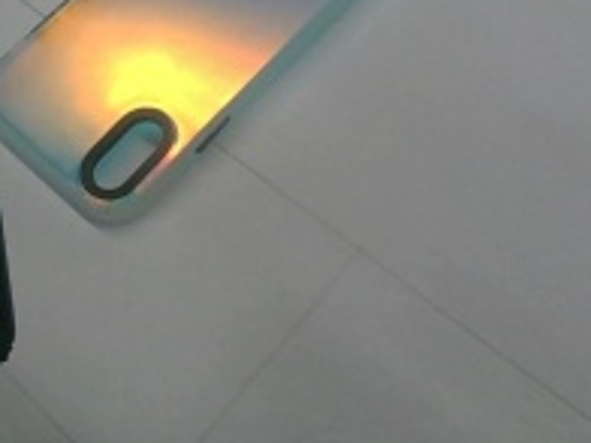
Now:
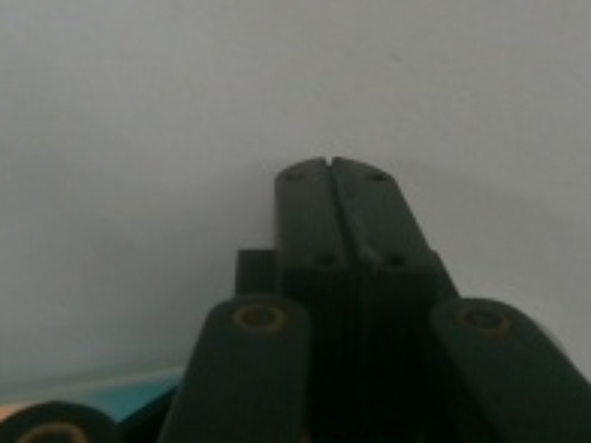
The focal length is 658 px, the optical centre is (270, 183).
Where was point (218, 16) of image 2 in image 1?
out of view
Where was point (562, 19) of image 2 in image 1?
out of view
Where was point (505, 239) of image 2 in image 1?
out of view
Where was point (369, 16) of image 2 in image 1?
out of view
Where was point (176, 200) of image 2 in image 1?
out of view
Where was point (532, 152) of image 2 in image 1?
out of view
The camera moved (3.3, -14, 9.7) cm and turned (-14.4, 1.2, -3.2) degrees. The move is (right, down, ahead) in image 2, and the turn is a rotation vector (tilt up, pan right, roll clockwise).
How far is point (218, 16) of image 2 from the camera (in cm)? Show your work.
Match in image 1: out of view, so can't triangulate
Estimated depth ≈ 12.0 cm
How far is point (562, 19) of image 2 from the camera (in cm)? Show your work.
Match in image 1: out of view, so can't triangulate
Estimated depth ≈ 11.6 cm
